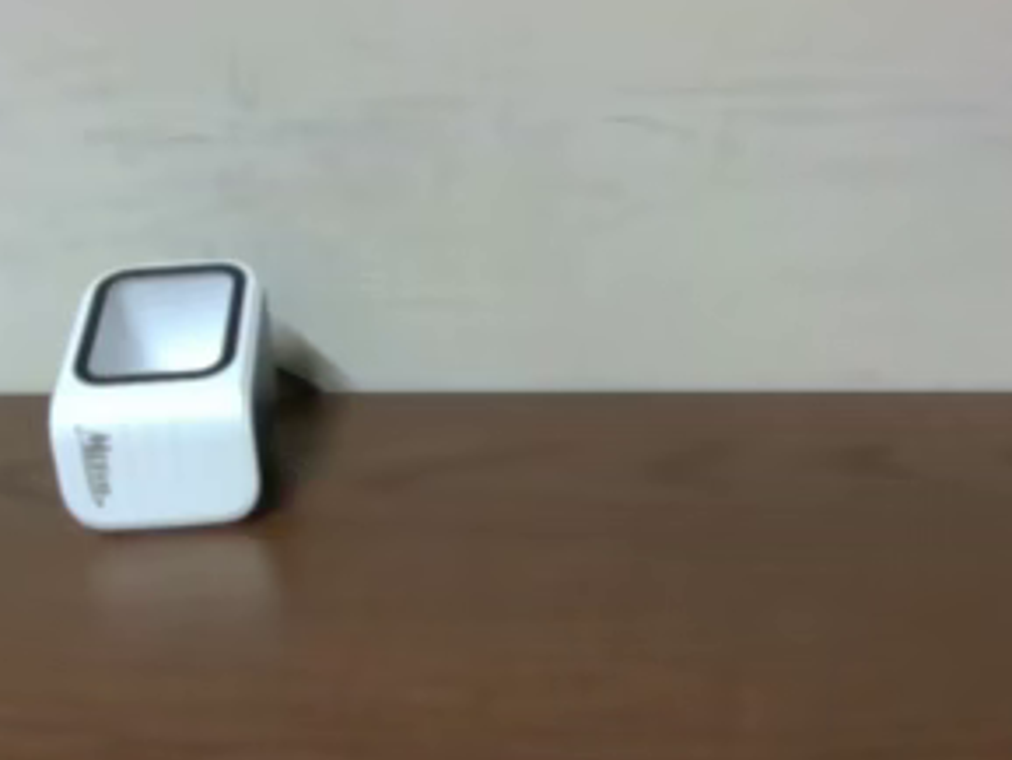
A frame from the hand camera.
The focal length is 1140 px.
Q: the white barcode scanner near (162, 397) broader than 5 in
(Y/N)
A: N
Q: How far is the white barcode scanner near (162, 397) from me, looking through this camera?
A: approx. 48 cm
